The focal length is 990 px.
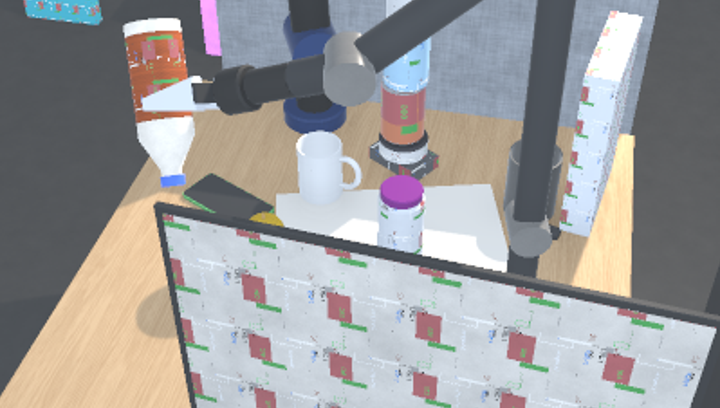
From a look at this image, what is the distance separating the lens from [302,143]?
63.90 inches

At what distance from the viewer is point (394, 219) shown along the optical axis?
4.810 ft

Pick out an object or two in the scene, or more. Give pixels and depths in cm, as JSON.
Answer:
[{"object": "phone", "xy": [224, 197], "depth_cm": 164.5}, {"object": "jar", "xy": [401, 213], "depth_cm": 145.7}]

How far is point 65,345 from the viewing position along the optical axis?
141.9 centimetres

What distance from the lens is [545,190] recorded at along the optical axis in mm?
1303

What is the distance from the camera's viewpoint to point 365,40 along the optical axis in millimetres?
1059

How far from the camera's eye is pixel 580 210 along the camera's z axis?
155.2 cm

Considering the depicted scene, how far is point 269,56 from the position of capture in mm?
2048

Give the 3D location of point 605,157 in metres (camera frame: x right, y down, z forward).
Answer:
(0.371, -0.070, 1.489)

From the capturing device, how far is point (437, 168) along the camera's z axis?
171.2cm
